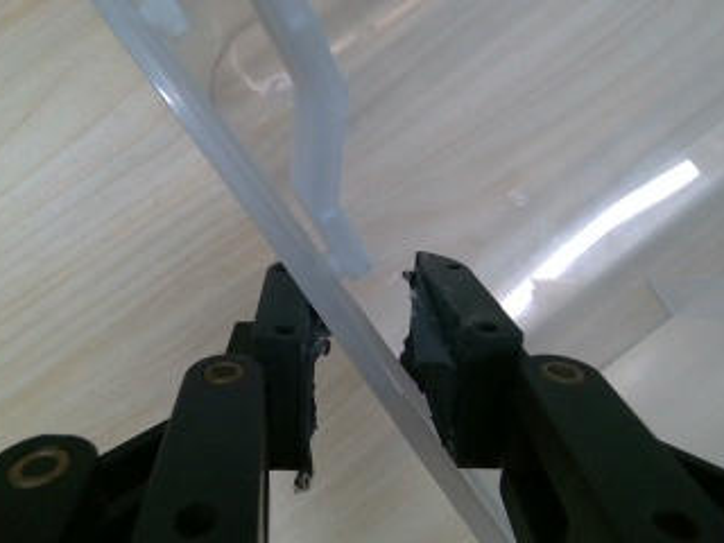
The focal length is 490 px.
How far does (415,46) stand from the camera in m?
0.182

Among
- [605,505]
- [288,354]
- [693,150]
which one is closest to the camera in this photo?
[605,505]

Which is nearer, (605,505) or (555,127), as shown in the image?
(605,505)

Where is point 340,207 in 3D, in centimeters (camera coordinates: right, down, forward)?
(-0.8, -2.3, 17.8)

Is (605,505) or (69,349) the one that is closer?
(605,505)

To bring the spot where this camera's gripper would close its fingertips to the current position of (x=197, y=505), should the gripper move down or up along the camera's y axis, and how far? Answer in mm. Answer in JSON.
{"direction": "down", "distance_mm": 17}

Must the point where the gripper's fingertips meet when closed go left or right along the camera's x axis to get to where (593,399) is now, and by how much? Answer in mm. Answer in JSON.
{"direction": "right", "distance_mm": 32}

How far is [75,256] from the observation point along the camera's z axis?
16.9 cm

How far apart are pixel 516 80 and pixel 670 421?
5.36 inches

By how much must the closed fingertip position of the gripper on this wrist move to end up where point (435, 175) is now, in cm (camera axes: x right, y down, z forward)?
(2.6, -4.2, 6.7)

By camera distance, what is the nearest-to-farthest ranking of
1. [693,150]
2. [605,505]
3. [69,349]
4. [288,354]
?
[605,505], [288,354], [69,349], [693,150]

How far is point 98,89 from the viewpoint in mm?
171

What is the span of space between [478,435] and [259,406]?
0.038m

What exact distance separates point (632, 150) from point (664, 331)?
0.220 ft

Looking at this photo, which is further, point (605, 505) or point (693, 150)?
point (693, 150)

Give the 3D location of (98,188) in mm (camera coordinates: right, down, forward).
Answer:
(-96, -30, 170)

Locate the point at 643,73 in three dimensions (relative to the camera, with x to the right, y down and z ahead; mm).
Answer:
(103, -73, 189)

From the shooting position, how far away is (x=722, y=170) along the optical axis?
0.625ft

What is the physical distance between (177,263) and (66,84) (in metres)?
0.077

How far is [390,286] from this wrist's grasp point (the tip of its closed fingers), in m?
0.065

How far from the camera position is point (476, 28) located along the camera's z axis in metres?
0.184

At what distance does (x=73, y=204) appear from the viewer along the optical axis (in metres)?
0.169

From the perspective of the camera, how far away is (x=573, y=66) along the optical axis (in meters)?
0.187

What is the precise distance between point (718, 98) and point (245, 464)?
0.709ft

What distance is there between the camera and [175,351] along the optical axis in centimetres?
17.1

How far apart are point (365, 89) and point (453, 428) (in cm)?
13.5

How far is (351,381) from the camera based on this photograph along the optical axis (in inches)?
6.95
